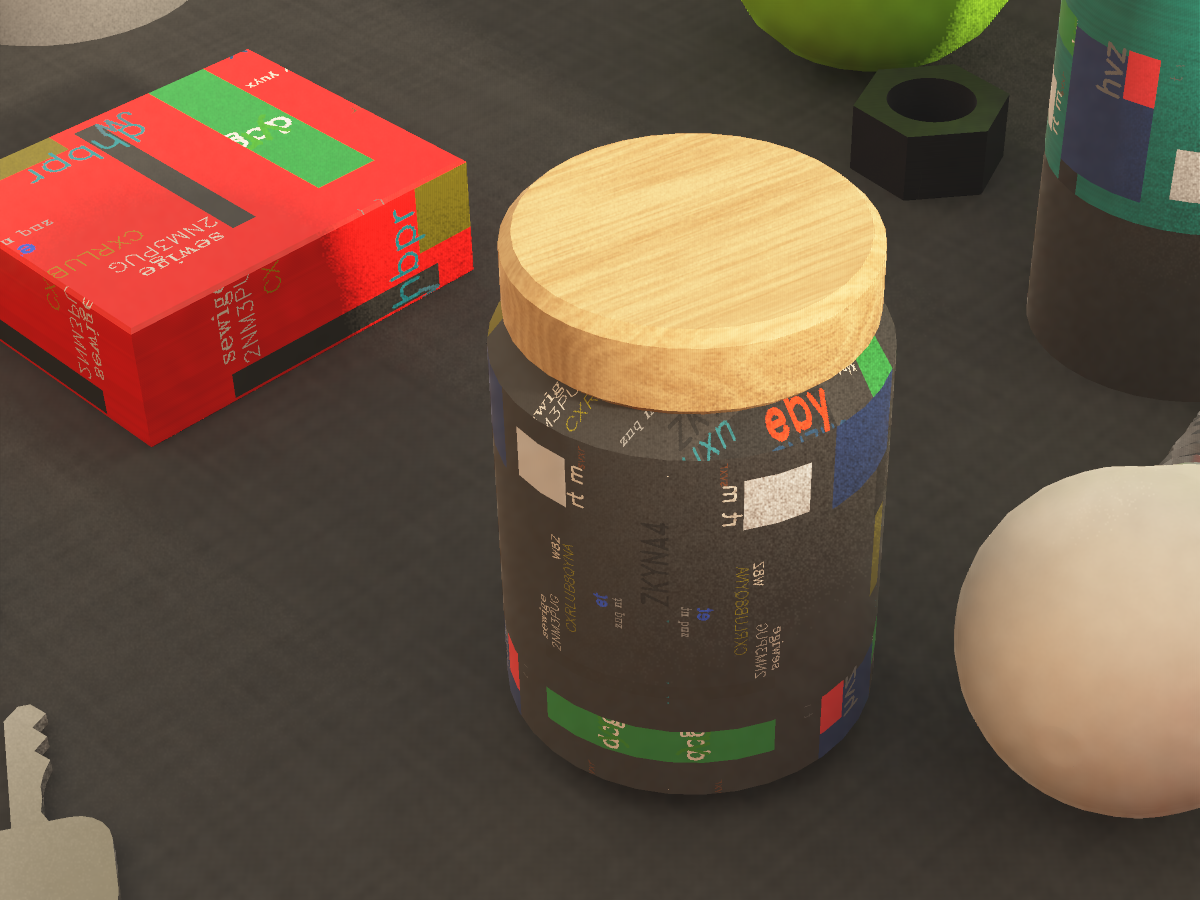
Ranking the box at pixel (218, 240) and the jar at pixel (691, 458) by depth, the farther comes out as the box.
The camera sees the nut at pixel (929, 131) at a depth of 51 cm.
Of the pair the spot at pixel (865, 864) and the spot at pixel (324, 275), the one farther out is the spot at pixel (324, 275).
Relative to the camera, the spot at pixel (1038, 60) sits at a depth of 57 cm.
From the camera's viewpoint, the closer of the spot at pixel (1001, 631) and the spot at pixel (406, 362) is the spot at pixel (1001, 631).
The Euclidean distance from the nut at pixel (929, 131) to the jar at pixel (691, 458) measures 21 cm.
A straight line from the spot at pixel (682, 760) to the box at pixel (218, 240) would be 16 cm long.
